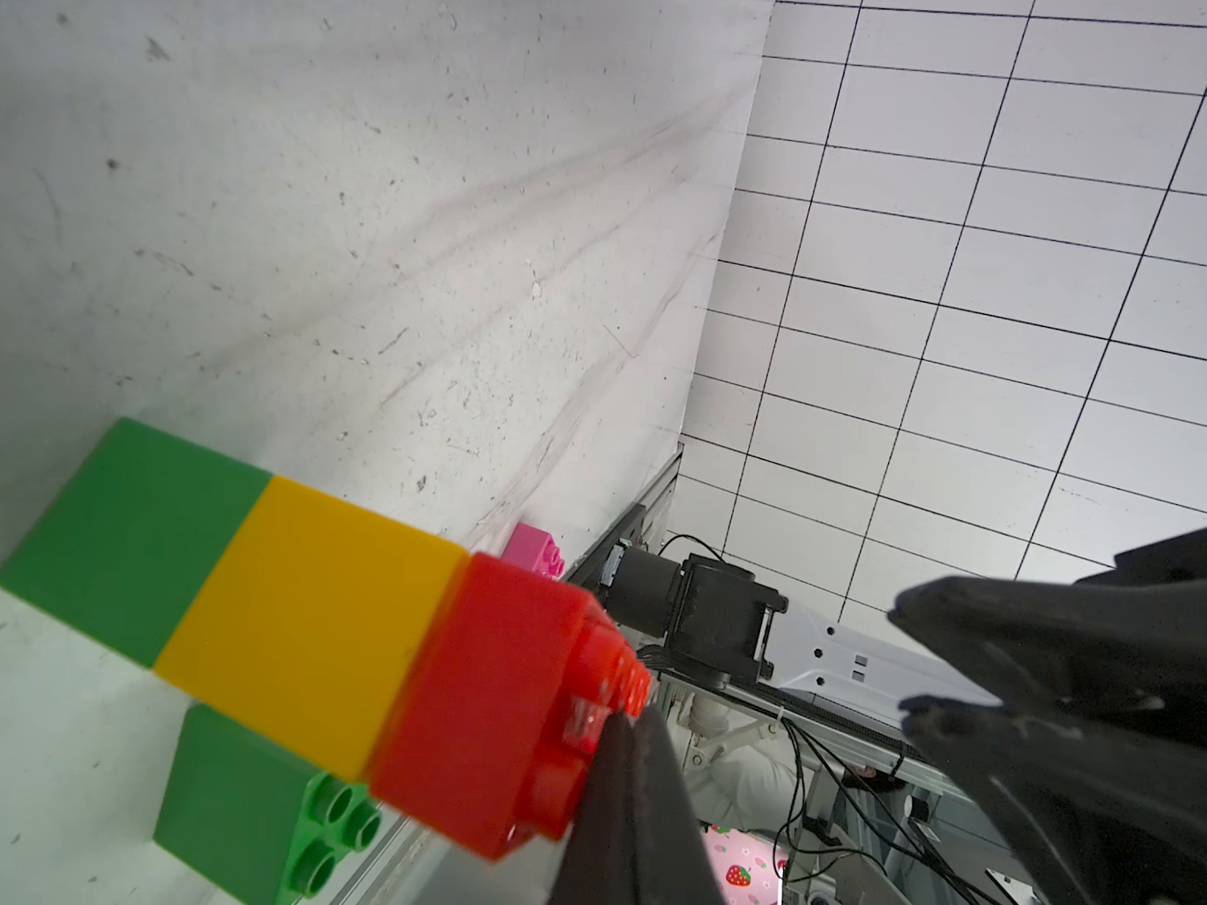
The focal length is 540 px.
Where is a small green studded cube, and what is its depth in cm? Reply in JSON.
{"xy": [265, 822], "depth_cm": 12.5}
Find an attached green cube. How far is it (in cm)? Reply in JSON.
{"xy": [114, 560], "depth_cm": 8.8}
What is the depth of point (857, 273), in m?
0.621
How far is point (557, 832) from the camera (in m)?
0.068
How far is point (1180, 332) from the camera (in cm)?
53.0
